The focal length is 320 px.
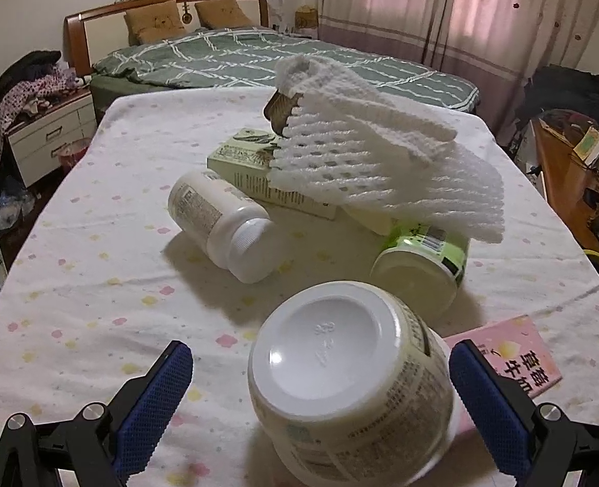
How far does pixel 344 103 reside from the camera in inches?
6.40

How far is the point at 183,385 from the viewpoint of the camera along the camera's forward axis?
0.325 feet

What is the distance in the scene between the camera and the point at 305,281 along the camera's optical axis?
8.14 inches

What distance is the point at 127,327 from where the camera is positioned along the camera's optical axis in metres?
0.168

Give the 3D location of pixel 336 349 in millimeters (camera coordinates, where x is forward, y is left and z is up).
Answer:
(97, -12, -34)

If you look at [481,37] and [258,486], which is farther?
[481,37]

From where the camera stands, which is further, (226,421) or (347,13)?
(347,13)

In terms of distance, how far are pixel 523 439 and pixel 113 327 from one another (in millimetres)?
207

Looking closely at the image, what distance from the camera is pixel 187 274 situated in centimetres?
20.3

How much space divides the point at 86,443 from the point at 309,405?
0.211 ft

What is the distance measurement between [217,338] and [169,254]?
0.079 meters

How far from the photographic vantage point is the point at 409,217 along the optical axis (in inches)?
6.48

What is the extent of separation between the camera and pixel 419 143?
15.7cm

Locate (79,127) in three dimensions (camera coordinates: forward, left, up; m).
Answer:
(1.442, 1.314, 0.697)

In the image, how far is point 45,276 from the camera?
0.611ft

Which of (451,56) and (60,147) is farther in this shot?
(451,56)

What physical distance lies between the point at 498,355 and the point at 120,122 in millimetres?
495

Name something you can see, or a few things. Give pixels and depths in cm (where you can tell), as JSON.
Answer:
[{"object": "table", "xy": [79, 290], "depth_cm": 18.2}, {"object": "white tub", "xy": [350, 388], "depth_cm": 8.4}, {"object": "pink carton", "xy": [519, 362], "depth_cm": 12.8}, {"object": "pale green box", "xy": [263, 173]}, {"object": "green-labelled jar", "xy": [422, 262], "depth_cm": 15.4}, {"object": "white bottle", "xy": [222, 224], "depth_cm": 18.0}]
